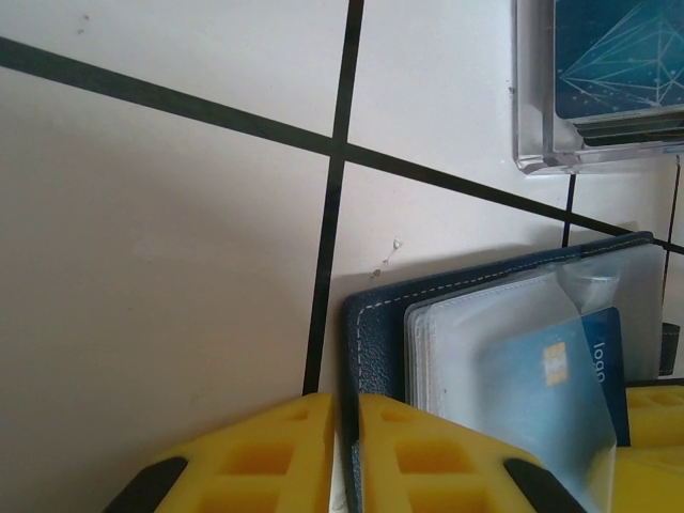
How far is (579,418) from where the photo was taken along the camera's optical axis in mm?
119

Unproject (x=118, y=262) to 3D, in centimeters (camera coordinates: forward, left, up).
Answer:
(6.8, 3.6, -0.1)

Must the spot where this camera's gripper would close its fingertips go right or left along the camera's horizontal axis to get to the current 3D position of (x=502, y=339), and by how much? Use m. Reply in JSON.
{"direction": "right", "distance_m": 0.039}

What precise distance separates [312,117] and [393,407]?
60 millimetres

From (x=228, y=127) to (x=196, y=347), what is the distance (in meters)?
0.040

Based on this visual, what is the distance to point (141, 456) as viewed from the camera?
0.073 meters

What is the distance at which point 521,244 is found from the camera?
133 mm

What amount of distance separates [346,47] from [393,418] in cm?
7.7

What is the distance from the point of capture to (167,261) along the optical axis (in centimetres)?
7.3

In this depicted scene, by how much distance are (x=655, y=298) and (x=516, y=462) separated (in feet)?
0.494

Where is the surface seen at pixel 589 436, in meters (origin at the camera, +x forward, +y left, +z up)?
(0.121, -0.072, -0.051)

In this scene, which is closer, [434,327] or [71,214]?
[71,214]

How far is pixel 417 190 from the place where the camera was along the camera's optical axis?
0.105m

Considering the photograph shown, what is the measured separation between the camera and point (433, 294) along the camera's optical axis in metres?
0.101

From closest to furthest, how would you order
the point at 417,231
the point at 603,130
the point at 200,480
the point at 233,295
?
the point at 200,480 → the point at 233,295 → the point at 417,231 → the point at 603,130

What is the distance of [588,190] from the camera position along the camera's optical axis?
0.155 m

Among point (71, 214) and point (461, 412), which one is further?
point (461, 412)

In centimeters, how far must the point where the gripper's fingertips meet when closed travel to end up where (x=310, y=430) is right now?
2.2

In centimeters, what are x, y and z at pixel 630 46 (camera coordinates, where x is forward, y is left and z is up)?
(11.1, -7.7, 5.6)

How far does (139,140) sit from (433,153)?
2.72 inches

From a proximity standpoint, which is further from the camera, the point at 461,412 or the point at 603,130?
the point at 603,130

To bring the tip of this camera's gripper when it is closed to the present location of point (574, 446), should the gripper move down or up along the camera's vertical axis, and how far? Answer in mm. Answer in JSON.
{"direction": "down", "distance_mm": 19}

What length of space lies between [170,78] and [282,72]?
22 millimetres

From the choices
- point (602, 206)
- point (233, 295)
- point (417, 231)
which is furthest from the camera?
point (602, 206)

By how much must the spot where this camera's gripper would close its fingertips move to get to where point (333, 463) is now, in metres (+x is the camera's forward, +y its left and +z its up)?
(0.003, 0.003, -0.013)

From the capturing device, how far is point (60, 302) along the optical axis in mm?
64

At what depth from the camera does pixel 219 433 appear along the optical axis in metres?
0.072
